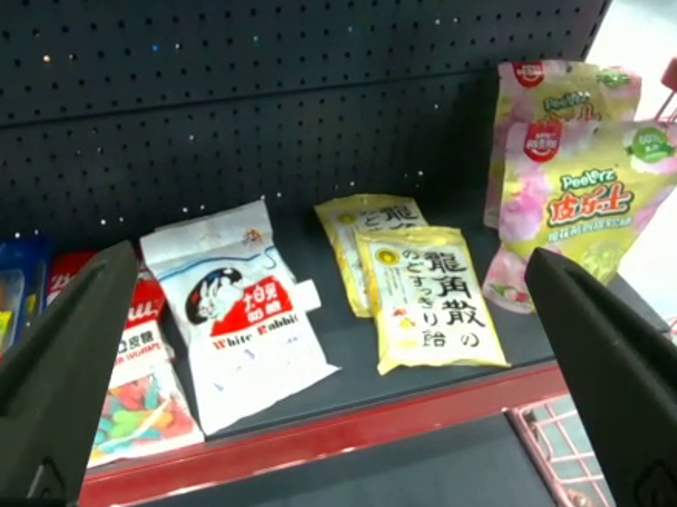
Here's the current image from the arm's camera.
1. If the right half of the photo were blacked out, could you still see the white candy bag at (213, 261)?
yes
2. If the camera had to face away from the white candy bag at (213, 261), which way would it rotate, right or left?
right
